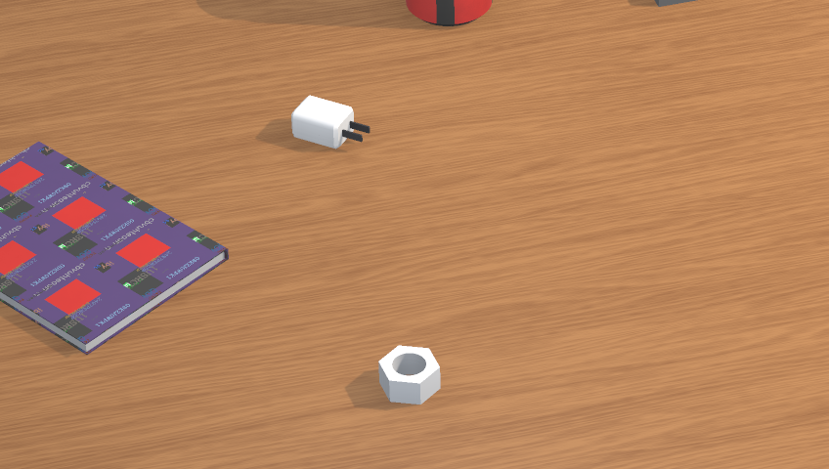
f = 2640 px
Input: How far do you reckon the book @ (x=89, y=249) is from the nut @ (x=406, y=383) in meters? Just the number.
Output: 0.29
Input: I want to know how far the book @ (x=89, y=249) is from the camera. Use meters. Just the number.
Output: 2.01
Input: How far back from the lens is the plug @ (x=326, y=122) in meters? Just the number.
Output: 2.10
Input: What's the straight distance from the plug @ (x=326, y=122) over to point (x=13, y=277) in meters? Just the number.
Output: 0.29
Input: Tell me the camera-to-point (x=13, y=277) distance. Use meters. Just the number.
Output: 1.98
